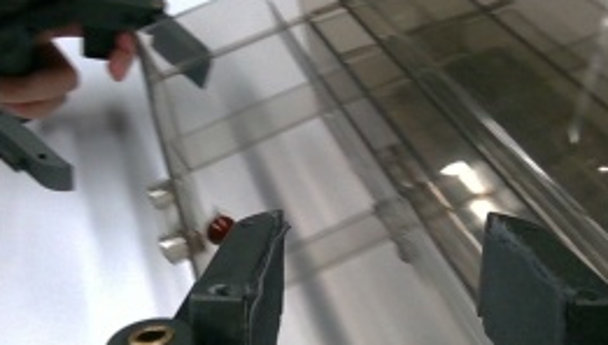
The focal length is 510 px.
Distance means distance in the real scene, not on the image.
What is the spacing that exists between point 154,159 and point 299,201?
0.105 meters

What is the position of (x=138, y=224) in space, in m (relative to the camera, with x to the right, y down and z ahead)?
(-0.093, 0.030, 0.292)

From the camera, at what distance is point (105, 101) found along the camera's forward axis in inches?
14.98

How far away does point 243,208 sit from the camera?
0.938 feet

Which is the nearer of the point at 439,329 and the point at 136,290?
the point at 439,329

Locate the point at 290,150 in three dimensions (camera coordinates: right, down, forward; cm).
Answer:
(-0.8, -1.3, 31.2)

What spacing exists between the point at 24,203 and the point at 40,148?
0.379ft

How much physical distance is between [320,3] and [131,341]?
218 mm

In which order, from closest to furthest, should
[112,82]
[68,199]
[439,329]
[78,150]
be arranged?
[439,329] < [68,199] < [78,150] < [112,82]

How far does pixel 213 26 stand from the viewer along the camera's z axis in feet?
0.851

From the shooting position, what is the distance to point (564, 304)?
0.068 metres

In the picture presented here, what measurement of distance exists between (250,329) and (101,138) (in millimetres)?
313

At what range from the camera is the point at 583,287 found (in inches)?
2.76

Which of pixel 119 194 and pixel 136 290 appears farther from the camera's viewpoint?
pixel 119 194

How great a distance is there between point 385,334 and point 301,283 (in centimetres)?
4.9

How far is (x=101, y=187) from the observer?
0.318 m

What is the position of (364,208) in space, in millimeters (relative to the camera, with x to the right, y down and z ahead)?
(33, 20, 269)

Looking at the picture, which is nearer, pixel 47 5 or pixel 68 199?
pixel 47 5

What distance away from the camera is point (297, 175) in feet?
0.972

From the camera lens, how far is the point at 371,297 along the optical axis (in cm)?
23.3

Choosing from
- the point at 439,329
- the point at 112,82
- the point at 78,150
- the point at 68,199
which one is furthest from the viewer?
the point at 112,82

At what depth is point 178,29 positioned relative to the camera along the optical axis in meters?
0.259
